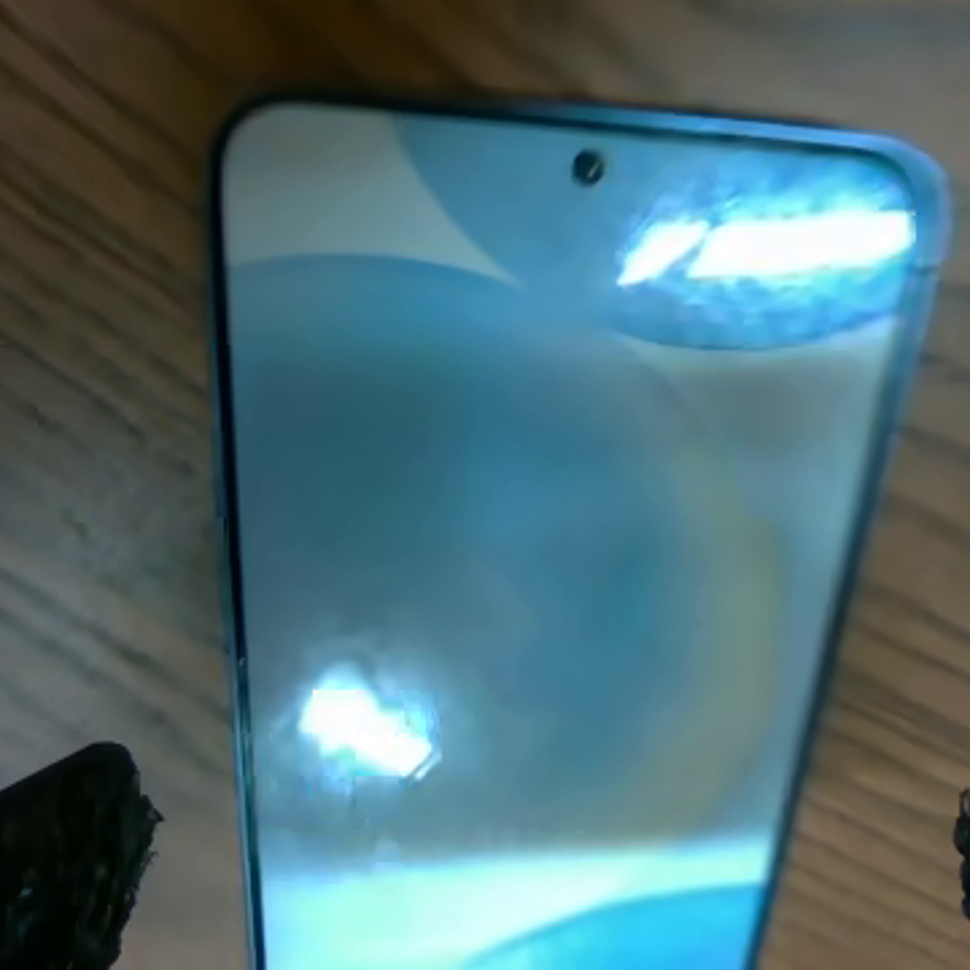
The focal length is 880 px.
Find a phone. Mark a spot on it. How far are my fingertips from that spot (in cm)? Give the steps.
Where the fingertips would meet: pixel (564, 796), depth ≈ 9.5 cm
Phone: pixel (559, 513), depth ≈ 10.9 cm
Forward = object depth − fingertip depth = 10.9 − 9.5 = 1.4 cm
Right of the fingertips ≈ -0.1 cm
Down from the fingertips ≈ -3.0 cm
Straight-line distance = √(forward² + right² + down²) = √(1.4² + (-0.1)² + (-3.0)²) = 3.3 cm
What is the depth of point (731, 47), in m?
0.09
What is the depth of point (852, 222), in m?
0.10
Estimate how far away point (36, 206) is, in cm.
9.2
